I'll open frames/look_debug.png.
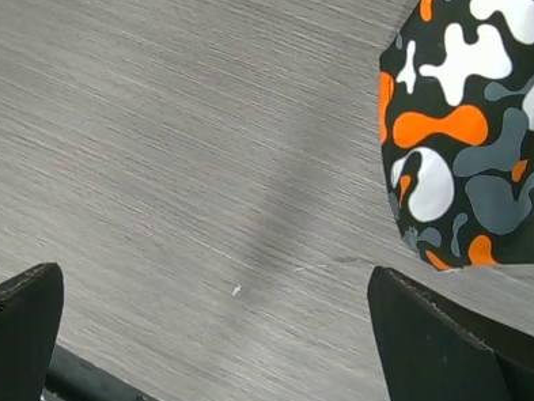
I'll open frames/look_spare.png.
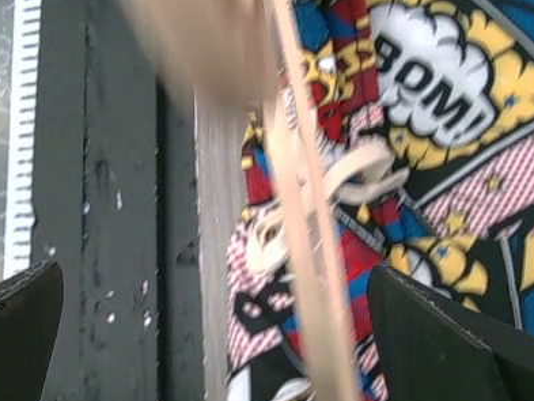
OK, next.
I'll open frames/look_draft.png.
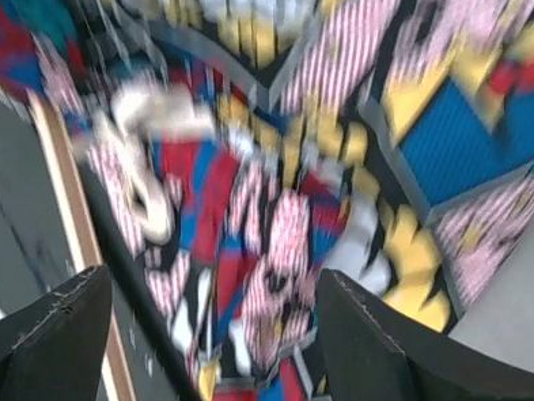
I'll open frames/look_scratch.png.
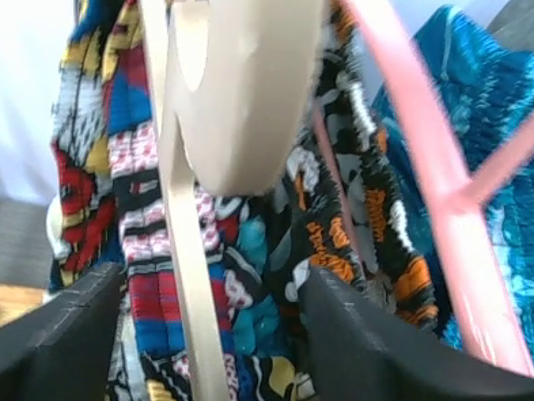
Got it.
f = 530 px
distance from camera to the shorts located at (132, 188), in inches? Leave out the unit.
8.0
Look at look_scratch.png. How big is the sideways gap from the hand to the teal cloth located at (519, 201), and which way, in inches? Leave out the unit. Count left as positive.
-6.0
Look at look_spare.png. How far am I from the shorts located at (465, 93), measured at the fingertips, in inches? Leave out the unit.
10.7
